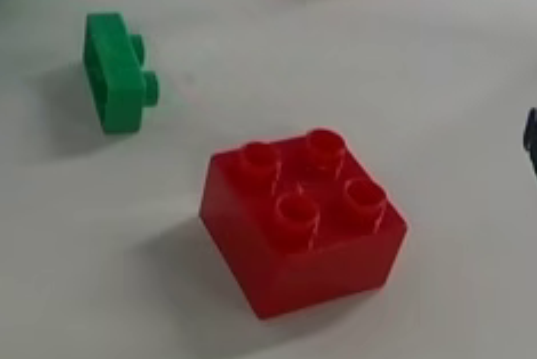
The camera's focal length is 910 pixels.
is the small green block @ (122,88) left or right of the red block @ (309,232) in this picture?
Left.

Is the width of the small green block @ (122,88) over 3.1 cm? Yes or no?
No.

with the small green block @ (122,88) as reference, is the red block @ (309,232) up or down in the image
Down.

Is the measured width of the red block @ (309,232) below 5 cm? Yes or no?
Yes.

